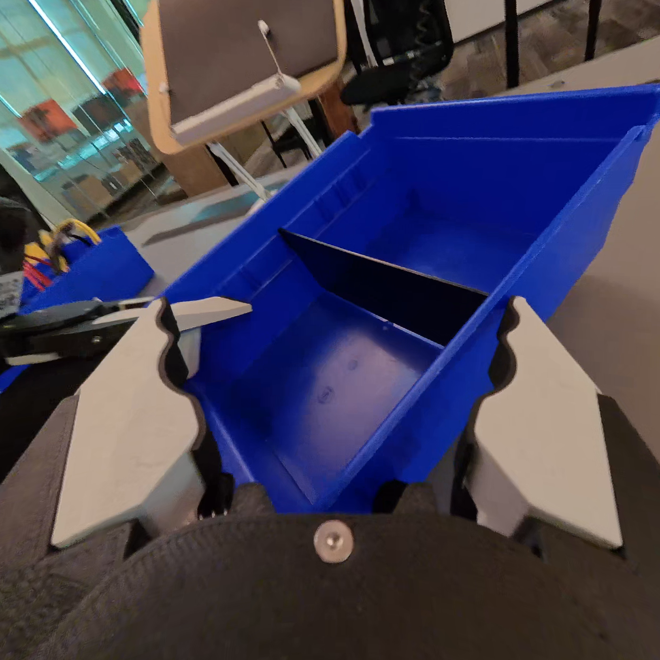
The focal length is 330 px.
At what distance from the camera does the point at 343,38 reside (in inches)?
13.92

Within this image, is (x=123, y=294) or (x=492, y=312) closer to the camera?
(x=492, y=312)

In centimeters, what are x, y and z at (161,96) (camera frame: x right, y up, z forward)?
(-25.9, 36.2, 49.5)

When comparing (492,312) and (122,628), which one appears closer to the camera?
(122,628)

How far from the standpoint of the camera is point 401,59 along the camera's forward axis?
180.0cm

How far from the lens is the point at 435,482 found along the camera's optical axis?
19.9 cm

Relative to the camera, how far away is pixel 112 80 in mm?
4822

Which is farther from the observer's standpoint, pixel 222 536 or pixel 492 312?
pixel 492 312

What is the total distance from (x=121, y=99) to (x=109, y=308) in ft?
21.517

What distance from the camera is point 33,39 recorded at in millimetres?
4416

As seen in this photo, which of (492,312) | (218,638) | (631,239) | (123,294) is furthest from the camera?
(123,294)

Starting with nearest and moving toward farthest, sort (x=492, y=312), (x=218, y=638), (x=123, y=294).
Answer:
(x=218, y=638) → (x=492, y=312) → (x=123, y=294)

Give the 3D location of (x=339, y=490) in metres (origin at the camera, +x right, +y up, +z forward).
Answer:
(0.004, -0.053, 0.112)

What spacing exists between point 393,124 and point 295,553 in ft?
1.059

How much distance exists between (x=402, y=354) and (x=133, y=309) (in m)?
0.202

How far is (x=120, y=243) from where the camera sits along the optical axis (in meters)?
0.563

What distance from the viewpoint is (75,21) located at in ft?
15.300

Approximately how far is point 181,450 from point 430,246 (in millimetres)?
276

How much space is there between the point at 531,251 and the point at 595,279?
15.8 centimetres

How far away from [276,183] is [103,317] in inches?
22.03

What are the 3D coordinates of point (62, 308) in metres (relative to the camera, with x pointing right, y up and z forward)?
(-0.206, 0.018, 0.258)

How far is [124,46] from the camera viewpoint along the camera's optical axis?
4.887 meters

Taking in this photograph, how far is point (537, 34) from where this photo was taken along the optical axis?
106.45 inches
